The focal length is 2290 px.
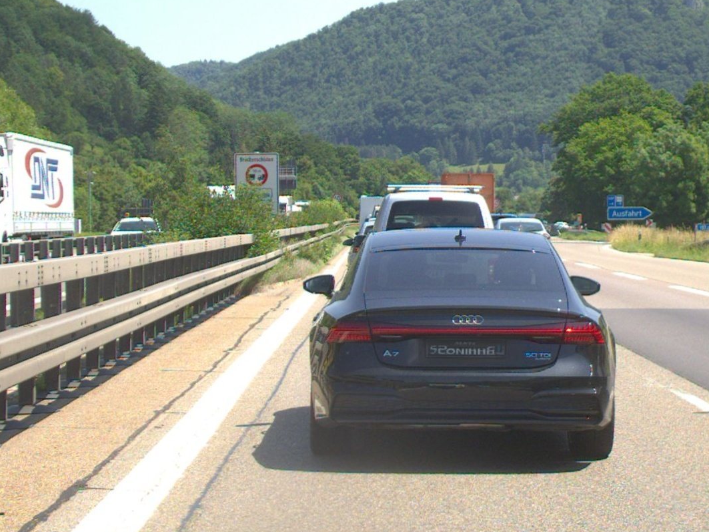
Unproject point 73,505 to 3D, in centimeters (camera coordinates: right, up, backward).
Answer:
(-144, -122, -1178)

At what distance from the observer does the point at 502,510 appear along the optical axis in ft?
38.6

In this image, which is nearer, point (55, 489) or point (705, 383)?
point (55, 489)

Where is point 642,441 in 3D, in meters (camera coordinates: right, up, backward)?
(1.94, -1.18, -15.38)

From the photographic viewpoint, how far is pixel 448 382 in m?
12.9

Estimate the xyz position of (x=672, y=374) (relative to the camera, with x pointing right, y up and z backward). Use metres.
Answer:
(3.00, -1.02, -21.53)

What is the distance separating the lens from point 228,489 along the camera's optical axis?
41.0ft

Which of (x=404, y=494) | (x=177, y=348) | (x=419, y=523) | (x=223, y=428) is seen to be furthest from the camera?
(x=177, y=348)

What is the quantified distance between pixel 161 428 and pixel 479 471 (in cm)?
331

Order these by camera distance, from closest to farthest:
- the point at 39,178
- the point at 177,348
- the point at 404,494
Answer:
the point at 404,494 → the point at 177,348 → the point at 39,178

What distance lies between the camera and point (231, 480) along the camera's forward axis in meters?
13.0

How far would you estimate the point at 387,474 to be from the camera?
13.3 metres

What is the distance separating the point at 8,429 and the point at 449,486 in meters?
4.25

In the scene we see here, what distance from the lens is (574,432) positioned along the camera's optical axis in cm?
1300

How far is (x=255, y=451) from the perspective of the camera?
46.6 ft

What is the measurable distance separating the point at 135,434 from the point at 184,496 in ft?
10.8

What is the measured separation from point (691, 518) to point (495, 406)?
68.6 inches

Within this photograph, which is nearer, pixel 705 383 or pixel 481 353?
pixel 481 353

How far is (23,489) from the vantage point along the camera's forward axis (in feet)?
41.0

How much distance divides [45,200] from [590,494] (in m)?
58.7

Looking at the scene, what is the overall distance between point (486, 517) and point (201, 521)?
143 cm

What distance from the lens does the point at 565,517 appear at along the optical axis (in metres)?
11.5

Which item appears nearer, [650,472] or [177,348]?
[650,472]
